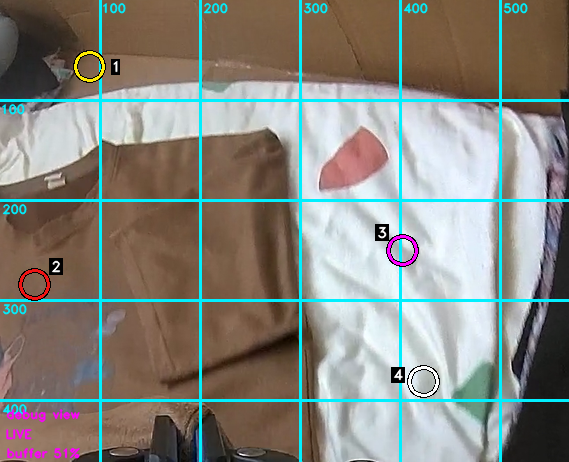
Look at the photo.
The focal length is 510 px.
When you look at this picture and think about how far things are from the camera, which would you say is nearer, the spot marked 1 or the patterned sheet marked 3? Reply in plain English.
Going with the patterned sheet marked 3.
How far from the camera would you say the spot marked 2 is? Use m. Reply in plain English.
It's roughly 0.533 metres from the lens.
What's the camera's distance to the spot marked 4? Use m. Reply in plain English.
Roughly 0.359 metres.
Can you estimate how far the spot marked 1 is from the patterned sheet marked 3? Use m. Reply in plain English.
~0.662 metres
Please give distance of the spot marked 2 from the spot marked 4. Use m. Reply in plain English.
roughly 0.427 metres
